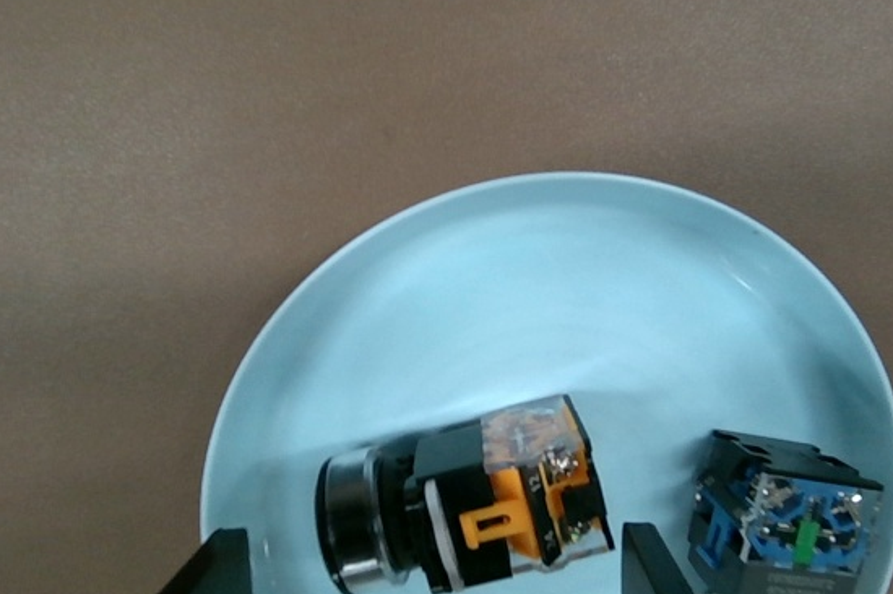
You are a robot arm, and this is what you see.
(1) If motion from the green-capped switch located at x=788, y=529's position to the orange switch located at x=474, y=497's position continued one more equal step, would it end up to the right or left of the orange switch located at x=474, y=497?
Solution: left
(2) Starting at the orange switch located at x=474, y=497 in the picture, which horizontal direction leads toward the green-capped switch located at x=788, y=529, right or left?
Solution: right
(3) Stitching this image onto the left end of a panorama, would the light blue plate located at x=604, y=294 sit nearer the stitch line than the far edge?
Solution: yes
